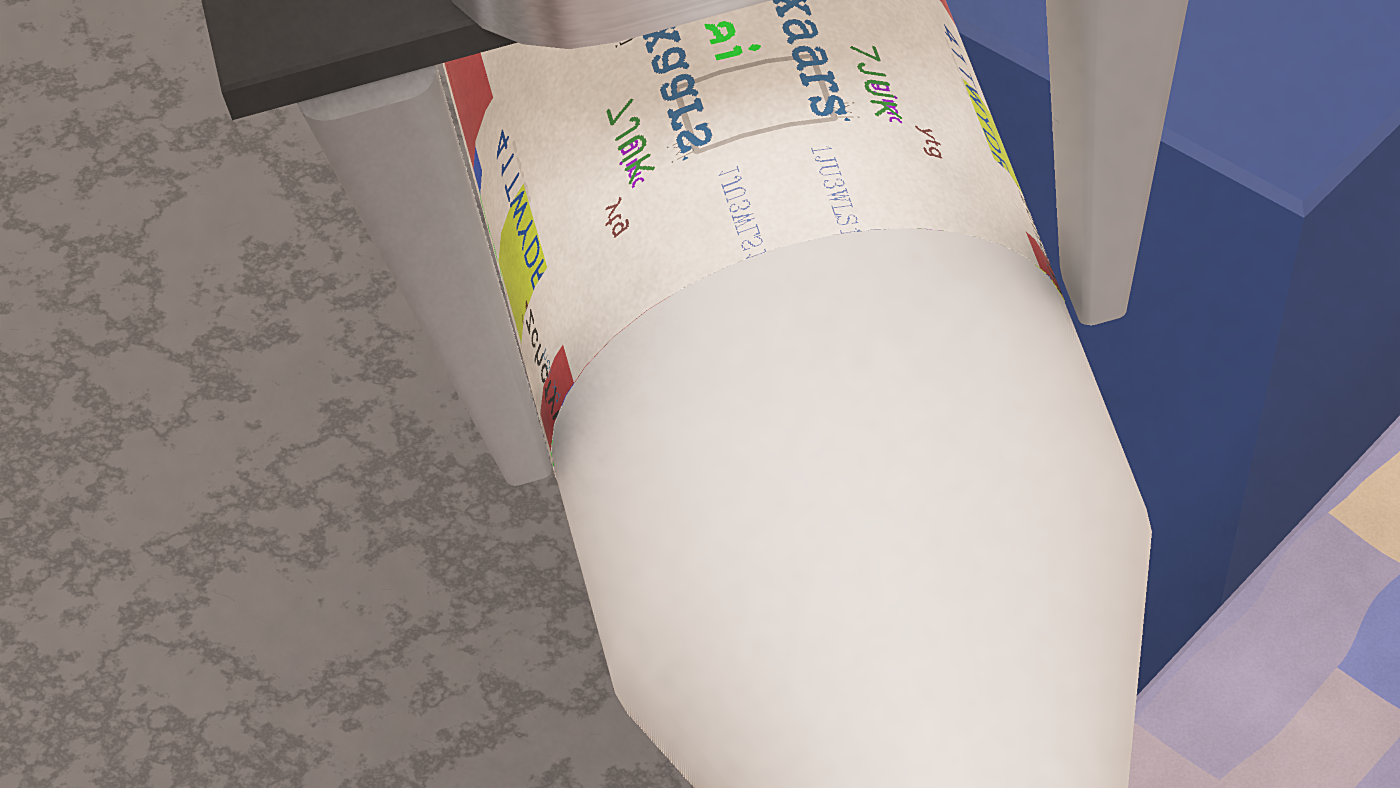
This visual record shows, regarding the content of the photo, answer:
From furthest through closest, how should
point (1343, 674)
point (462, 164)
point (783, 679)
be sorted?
point (1343, 674), point (783, 679), point (462, 164)

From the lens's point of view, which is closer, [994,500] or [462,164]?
[462,164]

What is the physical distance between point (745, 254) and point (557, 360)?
0.034 m

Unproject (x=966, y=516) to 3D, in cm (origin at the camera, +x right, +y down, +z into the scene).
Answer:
(3.4, 1.5, 40.2)

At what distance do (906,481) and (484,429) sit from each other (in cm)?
6.0

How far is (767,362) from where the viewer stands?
1.353 ft

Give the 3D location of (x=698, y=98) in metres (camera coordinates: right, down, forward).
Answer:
(0.000, -0.040, 0.437)

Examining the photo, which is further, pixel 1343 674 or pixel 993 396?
pixel 1343 674

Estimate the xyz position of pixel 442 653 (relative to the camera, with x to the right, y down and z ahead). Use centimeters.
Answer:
(-15.5, 15.6, 192.6)

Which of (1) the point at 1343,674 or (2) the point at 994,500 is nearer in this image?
(2) the point at 994,500

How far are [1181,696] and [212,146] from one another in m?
1.494

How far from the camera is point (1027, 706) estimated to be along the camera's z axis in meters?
0.398

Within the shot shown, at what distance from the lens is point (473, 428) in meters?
2.050

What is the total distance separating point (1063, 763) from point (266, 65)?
132 millimetres

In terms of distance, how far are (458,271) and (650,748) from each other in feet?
4.939

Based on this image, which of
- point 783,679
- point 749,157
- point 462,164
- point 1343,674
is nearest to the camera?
point 462,164

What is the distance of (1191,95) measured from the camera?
1294mm

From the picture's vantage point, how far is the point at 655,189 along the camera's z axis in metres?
0.432

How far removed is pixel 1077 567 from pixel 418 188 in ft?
0.326

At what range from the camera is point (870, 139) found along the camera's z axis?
0.433 meters

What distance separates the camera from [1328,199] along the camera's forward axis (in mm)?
1265

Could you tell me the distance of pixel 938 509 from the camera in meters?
0.401

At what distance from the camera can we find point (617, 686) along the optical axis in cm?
42.9
